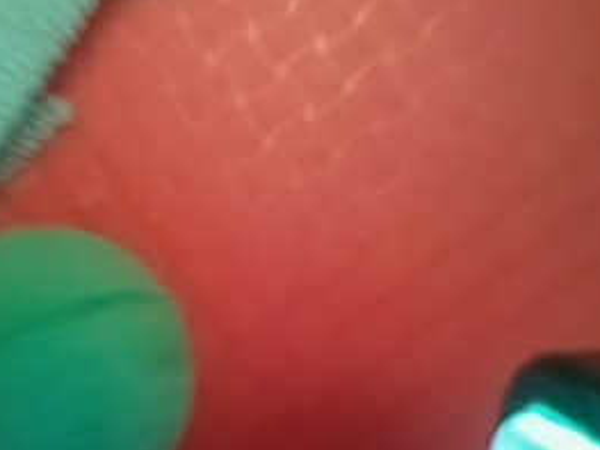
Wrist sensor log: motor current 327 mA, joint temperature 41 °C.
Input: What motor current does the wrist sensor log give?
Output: The motor current is 327 mA.
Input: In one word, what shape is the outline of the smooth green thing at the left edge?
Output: Round
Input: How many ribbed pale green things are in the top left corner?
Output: Just one
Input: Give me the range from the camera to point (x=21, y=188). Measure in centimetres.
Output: 12.0
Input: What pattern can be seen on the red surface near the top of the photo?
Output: A woven, crisscross grid
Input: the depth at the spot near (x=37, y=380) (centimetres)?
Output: 11.5
